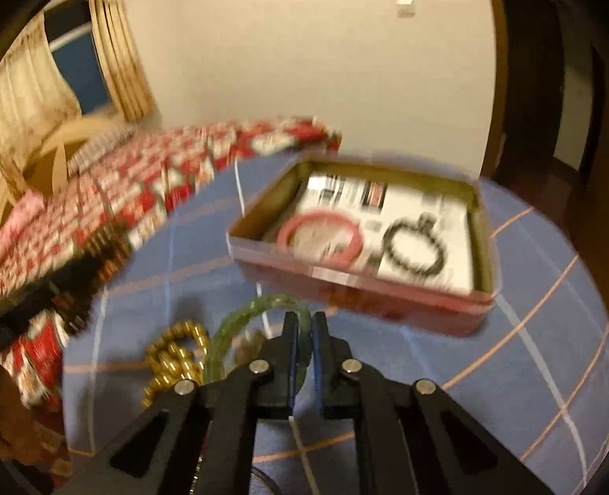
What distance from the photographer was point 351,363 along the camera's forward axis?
0.250 feet

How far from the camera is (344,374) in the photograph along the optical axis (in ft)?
0.236

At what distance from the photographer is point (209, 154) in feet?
1.392

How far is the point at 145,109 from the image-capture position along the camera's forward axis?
147.5cm

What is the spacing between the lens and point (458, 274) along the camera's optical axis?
173 millimetres

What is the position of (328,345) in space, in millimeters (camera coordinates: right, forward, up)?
(10, 90, -38)

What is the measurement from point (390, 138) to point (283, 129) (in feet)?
3.157

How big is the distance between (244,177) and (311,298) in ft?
0.725

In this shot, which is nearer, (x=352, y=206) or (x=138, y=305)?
(x=138, y=305)

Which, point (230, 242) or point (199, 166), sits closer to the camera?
point (230, 242)

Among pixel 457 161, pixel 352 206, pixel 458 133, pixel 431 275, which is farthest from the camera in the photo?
pixel 457 161

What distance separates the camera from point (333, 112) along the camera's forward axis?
1.308 meters

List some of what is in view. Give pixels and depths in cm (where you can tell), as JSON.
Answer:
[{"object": "green bangle", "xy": [242, 322]}, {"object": "open pink tin", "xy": [387, 304], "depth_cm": 14.9}, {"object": "pink bangle", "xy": [320, 237]}, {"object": "dark bead bracelet", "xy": [416, 247]}]

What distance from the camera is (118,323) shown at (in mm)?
182

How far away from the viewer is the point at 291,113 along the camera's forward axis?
146.5 cm

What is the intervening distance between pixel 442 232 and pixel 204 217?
269 millimetres

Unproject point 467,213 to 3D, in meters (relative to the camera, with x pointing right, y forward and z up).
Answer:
(0.175, 0.215, 0.038)

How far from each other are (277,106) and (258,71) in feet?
1.002
